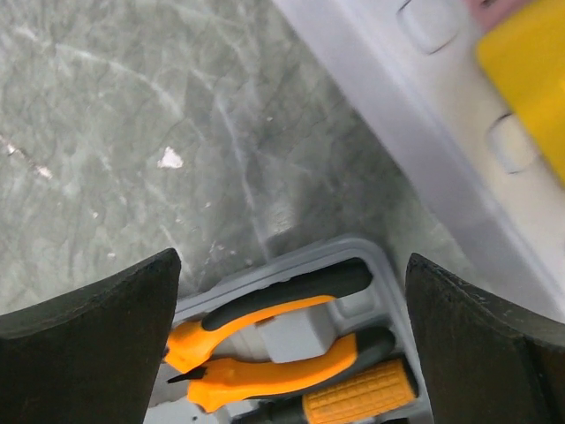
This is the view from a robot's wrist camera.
(1) Where does the white power strip seen at (393, 46) sit laterally compared with the fingertips?
A: right by 3 centimetres
B: left by 3 centimetres
Solution: A
(2) Give the depth of the white power strip seen at (393, 46) relative to the camera.
A: 15 centimetres
B: 10 centimetres
Solution: B
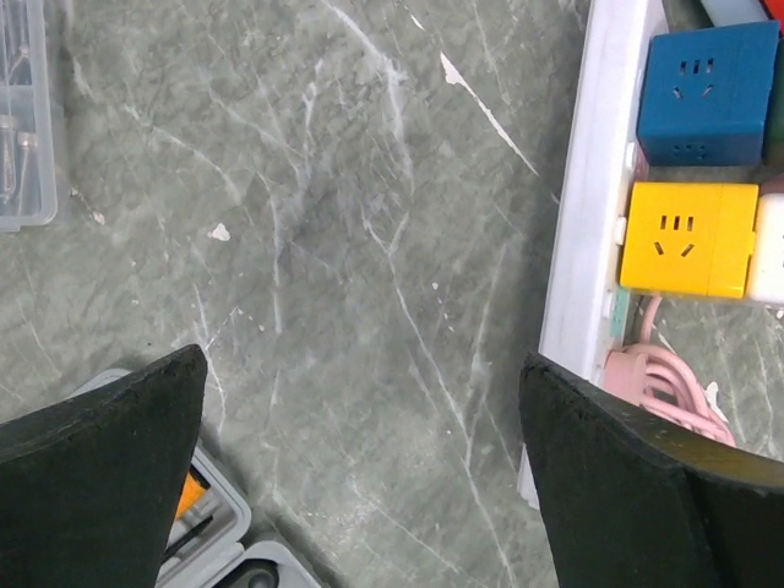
(3) Where does the white power strip seen at (584, 312) sit laterally compared with the fingertips?
A: left by 11 centimetres
B: right by 11 centimetres
Solution: B
(4) Give the depth of the white power strip seen at (584, 312) relative to the camera.
A: 18 centimetres
B: 11 centimetres
C: 28 centimetres
D: 44 centimetres
Solution: C
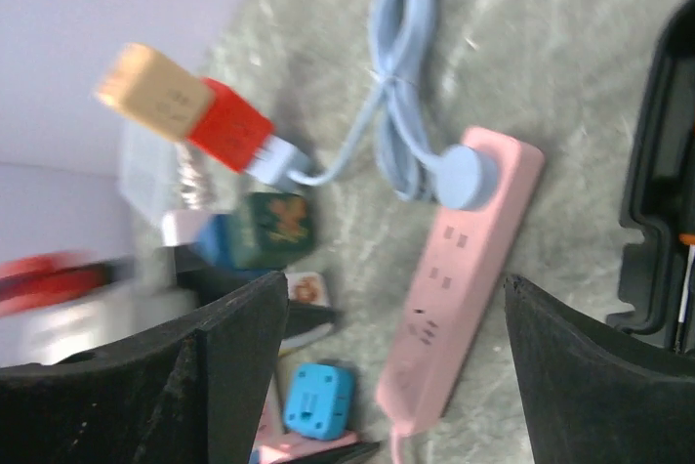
(5) Where does the dark green cube socket seen at (269, 222) sit laterally compared with the fingertips?
A: left by 12 centimetres
B: right by 12 centimetres
Solution: A
(6) Give the depth of the dark green cube socket seen at (269, 222) relative to the camera.
A: 19 centimetres
B: 37 centimetres
Solution: B
